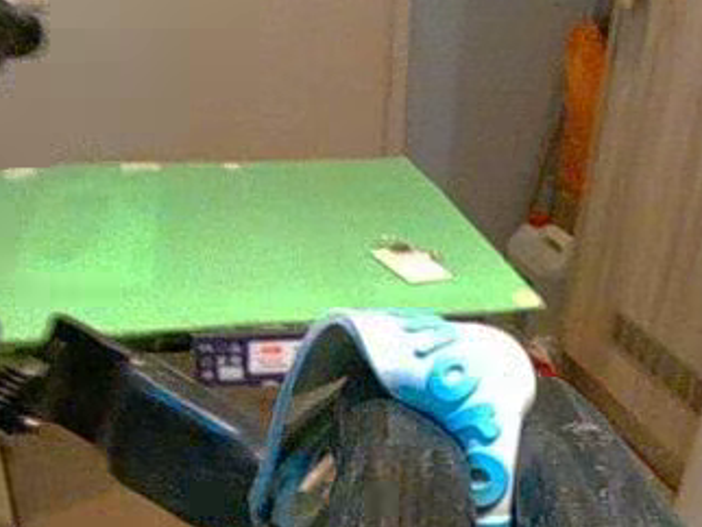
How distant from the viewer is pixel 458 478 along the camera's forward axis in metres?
0.073

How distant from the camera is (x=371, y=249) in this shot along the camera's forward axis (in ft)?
2.962

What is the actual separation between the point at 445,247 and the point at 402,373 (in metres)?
0.833

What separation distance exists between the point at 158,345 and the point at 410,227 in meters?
0.312

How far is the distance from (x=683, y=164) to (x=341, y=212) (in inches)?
20.69

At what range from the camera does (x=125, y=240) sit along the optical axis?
89.4cm

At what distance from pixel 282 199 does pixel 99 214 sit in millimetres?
196

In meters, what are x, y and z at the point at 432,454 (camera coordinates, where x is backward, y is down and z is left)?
(-0.074, 0.016, -0.007)

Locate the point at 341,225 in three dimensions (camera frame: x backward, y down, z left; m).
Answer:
(-0.946, -0.039, 0.011)

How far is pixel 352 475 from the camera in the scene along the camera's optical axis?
0.071 metres

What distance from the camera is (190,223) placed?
0.935 metres

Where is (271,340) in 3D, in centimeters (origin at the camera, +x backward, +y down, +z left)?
(-75.9, 6.7, 6.9)

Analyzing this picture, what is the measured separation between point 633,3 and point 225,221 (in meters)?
0.693

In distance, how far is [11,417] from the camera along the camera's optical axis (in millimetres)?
175

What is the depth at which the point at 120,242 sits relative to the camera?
0.889m

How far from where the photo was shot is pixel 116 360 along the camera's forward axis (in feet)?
0.575

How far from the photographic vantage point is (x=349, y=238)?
921mm
